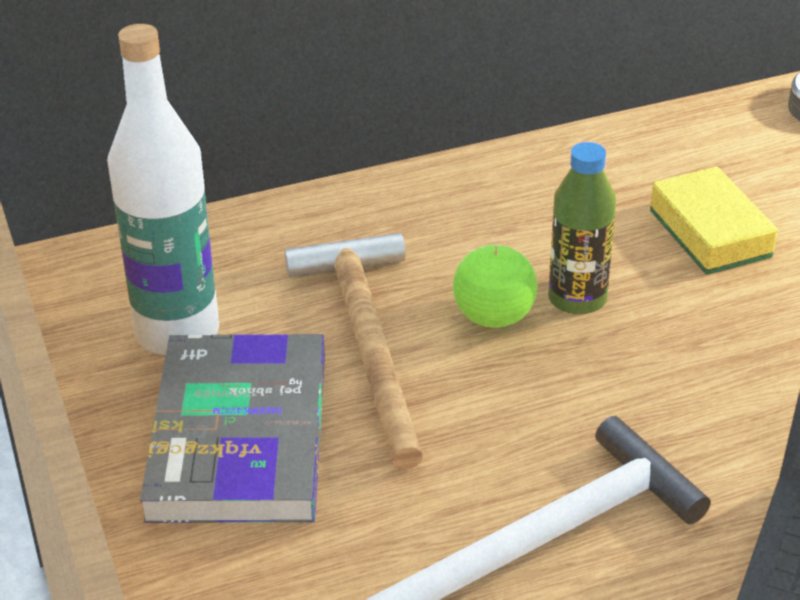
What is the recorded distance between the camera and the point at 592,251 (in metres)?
1.403

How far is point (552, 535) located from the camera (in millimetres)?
1224

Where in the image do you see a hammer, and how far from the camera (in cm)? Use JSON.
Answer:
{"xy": [563, 515], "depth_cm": 122.7}

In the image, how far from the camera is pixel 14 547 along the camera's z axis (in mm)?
2106

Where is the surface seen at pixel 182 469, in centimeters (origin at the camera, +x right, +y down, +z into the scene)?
(-17.2, 13.4, 126.6)

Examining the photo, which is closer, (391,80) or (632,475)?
(632,475)

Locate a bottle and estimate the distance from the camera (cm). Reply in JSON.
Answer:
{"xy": [160, 205], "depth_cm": 130.8}

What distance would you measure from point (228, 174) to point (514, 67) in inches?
14.00

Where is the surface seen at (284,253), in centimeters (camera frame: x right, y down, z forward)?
(-10.8, -4.3, 149.7)

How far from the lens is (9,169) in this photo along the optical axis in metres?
1.706

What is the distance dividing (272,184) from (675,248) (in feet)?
1.725

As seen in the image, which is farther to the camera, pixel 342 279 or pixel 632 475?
pixel 342 279

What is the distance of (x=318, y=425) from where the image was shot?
1307mm

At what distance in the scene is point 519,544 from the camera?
120.9 centimetres

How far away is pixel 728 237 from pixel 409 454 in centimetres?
39.5

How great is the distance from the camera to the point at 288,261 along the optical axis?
1476mm

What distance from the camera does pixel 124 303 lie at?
1467 millimetres

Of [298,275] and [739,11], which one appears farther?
[739,11]

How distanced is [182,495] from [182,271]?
0.685 ft
